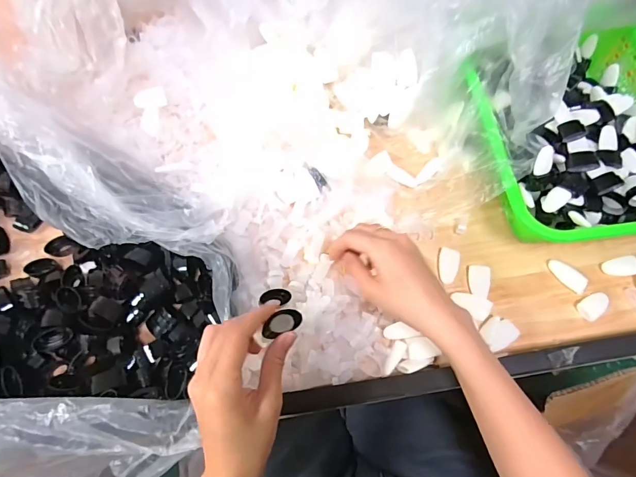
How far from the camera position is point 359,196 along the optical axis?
0.51 metres

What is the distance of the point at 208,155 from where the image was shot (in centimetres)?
50.7

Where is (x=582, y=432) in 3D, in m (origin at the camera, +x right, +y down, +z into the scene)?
(0.299, 0.218, 0.433)

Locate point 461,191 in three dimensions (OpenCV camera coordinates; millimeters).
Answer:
(174, -57, 466)

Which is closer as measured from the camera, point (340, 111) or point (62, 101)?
point (62, 101)

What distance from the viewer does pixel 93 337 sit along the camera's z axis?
39.8 centimetres

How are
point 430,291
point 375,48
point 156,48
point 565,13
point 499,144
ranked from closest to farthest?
1. point 430,291
2. point 565,13
3. point 499,144
4. point 375,48
5. point 156,48

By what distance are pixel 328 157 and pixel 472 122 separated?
18.8cm

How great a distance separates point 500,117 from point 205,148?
382 mm

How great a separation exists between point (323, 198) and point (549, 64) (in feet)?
0.96

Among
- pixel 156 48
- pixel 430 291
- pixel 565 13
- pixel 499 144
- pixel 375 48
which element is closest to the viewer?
pixel 430 291

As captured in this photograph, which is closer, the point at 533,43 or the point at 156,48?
the point at 533,43

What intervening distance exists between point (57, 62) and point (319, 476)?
1.788 ft

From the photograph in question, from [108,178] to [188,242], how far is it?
4.62 inches

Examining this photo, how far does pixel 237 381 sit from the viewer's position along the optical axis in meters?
0.28

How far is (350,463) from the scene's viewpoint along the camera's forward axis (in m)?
0.47

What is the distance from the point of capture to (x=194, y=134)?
1.762 feet

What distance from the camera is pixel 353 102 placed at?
543 millimetres

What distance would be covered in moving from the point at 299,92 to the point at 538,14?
28.7cm

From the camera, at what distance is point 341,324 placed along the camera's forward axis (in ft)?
1.38

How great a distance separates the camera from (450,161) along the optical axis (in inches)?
19.73

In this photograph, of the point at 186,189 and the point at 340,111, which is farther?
the point at 340,111

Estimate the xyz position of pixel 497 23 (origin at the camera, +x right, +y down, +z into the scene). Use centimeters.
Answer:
(21.4, -25.5, 45.7)
